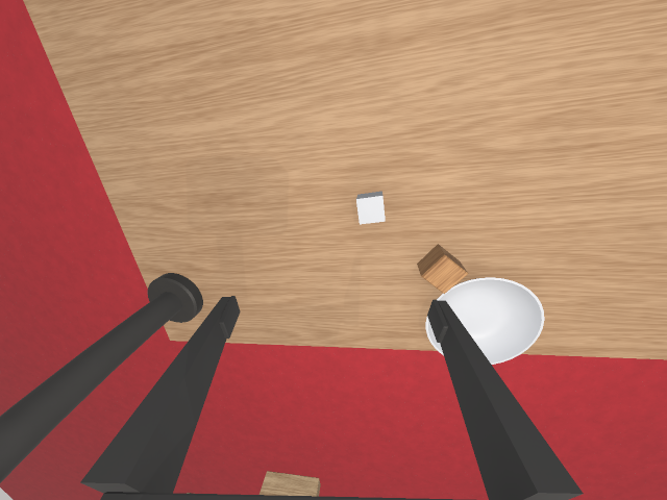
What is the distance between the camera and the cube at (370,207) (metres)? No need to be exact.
0.30 metres.
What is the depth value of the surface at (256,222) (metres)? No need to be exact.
0.36 metres.
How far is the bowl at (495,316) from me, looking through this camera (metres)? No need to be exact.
0.36 metres.
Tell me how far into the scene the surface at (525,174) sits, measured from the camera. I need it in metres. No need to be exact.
0.29 metres.
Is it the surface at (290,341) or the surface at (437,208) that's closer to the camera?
The surface at (437,208).
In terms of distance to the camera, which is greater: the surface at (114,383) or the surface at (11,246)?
The surface at (114,383).
